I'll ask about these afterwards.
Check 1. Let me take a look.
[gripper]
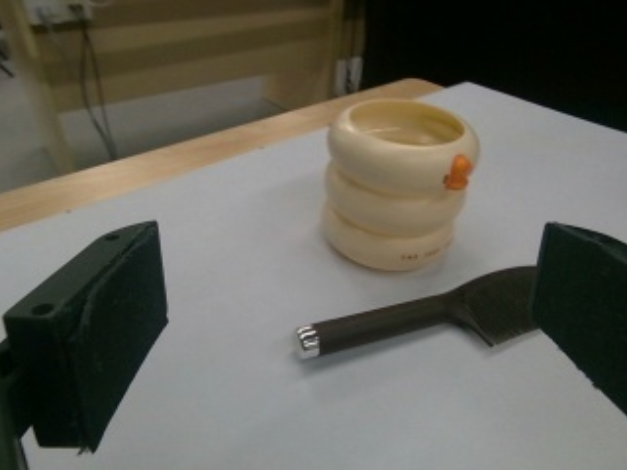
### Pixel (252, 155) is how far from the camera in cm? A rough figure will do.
Approximately 44 centimeters.

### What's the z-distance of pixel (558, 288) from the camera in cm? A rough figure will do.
Approximately 9 centimeters.

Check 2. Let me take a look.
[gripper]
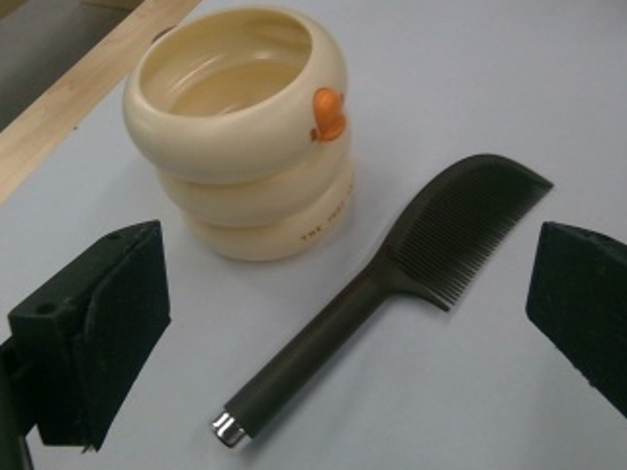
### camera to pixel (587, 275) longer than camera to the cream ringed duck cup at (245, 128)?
No.

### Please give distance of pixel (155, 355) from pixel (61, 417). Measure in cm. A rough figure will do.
Approximately 16 centimeters.

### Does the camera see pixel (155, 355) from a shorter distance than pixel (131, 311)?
No.

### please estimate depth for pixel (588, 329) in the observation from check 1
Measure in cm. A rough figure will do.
Approximately 8 centimeters.

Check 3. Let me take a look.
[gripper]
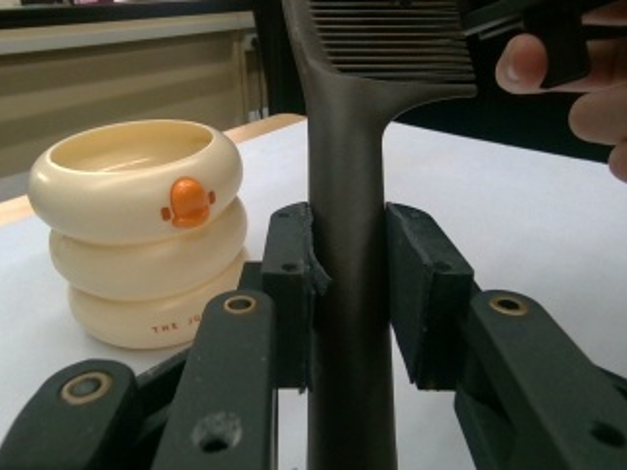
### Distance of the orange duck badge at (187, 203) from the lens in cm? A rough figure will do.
Approximately 18 centimeters.

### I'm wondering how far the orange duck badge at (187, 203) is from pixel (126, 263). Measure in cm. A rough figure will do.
Approximately 4 centimeters.

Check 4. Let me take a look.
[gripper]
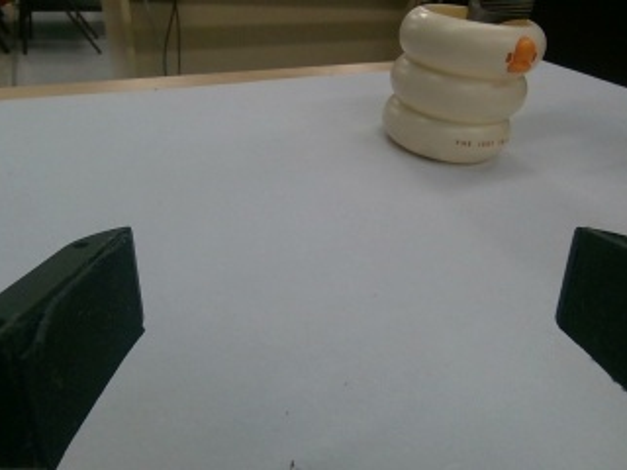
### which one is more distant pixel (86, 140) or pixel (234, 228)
Pixel (86, 140).

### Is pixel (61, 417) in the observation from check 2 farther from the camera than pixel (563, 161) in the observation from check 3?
No.

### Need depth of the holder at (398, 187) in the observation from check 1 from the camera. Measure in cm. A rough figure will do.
Approximately 27 centimeters.

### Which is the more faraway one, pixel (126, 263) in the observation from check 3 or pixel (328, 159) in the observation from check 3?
Pixel (126, 263) in the observation from check 3.

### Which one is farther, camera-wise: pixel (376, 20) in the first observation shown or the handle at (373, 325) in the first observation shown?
Pixel (376, 20) in the first observation shown.

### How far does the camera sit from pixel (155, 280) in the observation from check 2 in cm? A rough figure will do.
Approximately 9 centimeters.

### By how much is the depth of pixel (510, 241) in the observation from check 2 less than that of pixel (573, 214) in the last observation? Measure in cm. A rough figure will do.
6 centimeters.

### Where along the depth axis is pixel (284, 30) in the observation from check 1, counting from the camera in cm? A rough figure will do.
Approximately 163 centimeters.

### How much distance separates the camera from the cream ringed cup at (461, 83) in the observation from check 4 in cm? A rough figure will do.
Approximately 29 centimeters.

